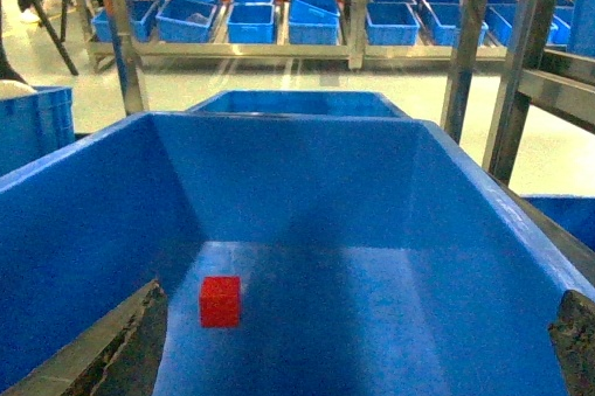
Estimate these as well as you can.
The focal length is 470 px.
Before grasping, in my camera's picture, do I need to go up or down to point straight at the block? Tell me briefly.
To face the block head-on, the arm should shift in its camera frame down.
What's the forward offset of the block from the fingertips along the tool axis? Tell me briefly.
Measured along the approach axis, the fingertips are short of the block by 24.9 centimetres.
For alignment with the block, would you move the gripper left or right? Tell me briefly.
The lateral correction needed for the block is to the left.
